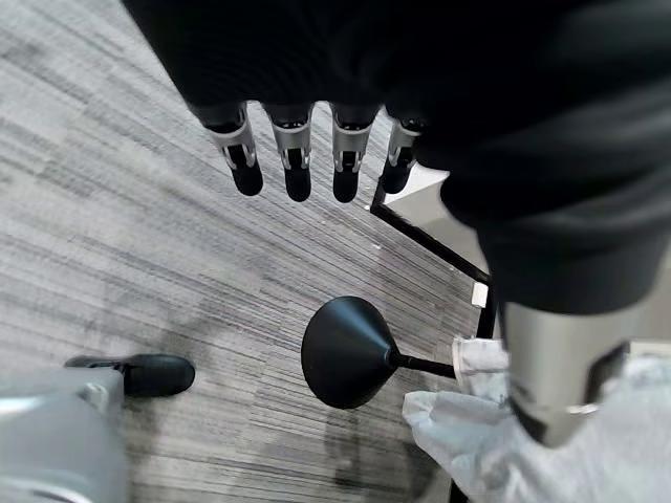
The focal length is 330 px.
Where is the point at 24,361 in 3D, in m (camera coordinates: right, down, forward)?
(-0.458, 0.131, 0.470)

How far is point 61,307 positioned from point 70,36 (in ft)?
1.450

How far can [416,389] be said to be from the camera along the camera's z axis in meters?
0.780

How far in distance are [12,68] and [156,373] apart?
20.32 inches

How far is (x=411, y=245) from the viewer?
0.823 m

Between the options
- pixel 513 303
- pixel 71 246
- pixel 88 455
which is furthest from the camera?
pixel 71 246

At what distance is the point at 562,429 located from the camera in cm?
12.4

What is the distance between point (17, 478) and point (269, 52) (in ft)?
0.839

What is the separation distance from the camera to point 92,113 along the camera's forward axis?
53.7 cm

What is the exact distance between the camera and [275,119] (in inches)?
5.46

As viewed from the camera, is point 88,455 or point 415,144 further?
point 88,455

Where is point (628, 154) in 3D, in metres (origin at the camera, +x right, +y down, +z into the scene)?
(0.046, -0.018, 0.052)

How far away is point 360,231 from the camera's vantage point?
759 millimetres

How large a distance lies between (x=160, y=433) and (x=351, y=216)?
1.799 feet

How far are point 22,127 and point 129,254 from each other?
237mm

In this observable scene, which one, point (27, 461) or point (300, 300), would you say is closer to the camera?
point (27, 461)

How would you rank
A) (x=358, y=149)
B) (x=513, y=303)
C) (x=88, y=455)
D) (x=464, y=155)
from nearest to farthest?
(x=464, y=155) → (x=513, y=303) → (x=358, y=149) → (x=88, y=455)

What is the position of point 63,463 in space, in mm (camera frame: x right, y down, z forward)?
(-177, 123, 207)

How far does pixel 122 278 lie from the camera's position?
1.757 ft

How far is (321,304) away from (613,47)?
0.668 m

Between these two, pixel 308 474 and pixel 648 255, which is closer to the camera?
pixel 648 255

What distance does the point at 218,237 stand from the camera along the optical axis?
611mm

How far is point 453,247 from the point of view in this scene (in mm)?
862
